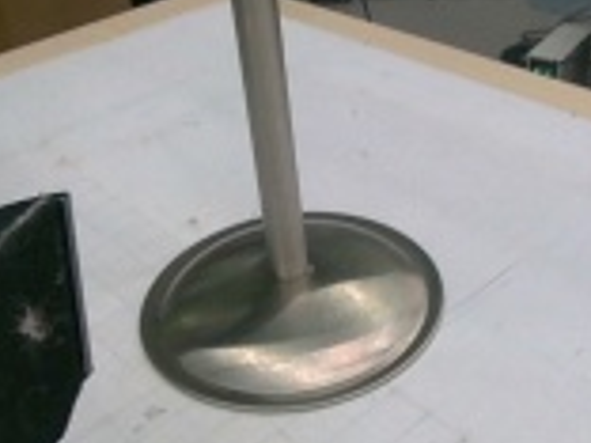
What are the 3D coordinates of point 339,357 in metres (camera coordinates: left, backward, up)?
(-0.020, -0.369, -0.061)

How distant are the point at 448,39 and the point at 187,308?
2.139m

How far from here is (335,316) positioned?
39.2 centimetres

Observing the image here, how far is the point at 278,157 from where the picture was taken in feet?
1.176

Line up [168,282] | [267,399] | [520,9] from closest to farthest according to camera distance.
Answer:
[267,399] → [168,282] → [520,9]

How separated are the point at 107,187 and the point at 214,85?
5.91 inches

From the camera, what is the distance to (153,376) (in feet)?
1.241

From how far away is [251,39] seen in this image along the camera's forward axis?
1.077ft

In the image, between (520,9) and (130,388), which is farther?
(520,9)

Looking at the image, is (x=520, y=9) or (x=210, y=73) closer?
(x=210, y=73)

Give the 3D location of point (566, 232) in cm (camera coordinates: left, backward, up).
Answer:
(-14.6, -43.4, -0.6)

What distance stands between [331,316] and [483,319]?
71 millimetres

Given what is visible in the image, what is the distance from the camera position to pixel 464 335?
37.7cm

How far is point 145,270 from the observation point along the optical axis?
0.447 m

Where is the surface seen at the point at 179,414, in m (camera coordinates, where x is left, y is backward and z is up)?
(0.049, -0.357, -0.082)

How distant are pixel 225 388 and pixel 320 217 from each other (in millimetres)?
133

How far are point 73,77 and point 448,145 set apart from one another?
0.325 meters

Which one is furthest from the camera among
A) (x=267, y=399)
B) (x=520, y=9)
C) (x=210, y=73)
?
(x=520, y=9)

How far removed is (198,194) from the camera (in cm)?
50.5

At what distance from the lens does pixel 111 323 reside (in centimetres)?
41.1

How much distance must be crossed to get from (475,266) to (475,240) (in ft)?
0.075

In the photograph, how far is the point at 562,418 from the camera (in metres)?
0.330

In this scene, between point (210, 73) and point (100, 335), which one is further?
point (210, 73)
